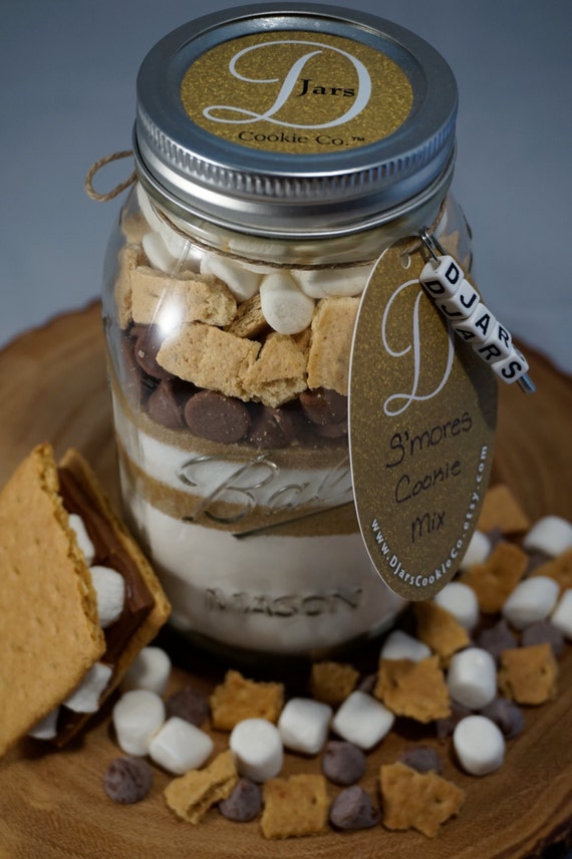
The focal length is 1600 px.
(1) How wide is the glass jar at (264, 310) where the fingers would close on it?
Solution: 100 millimeters
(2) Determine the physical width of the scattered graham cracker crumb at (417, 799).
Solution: 25 millimeters
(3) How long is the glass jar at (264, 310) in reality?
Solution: 182 millimeters
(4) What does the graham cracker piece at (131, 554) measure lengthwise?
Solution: 66 millimeters
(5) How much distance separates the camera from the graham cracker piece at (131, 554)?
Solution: 510 millimeters
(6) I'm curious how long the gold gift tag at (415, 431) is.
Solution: 99 millimeters
